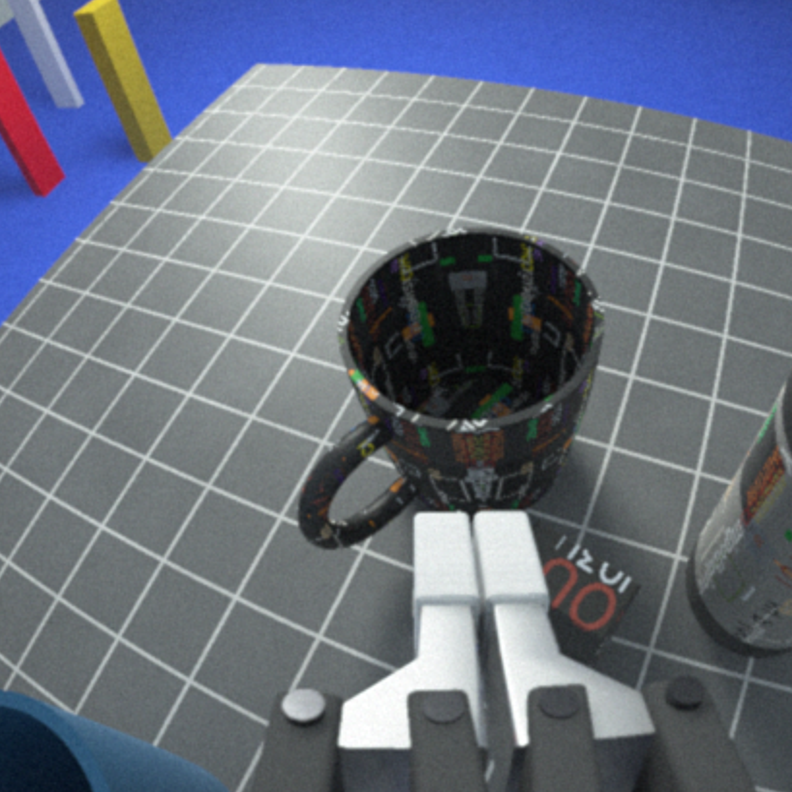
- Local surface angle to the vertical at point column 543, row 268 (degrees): 2°
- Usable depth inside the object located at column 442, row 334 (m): 0.078 metres
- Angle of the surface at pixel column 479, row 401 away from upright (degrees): 90°
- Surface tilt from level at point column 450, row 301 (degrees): 85°
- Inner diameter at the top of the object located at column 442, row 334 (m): 0.079 metres
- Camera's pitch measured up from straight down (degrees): 36°
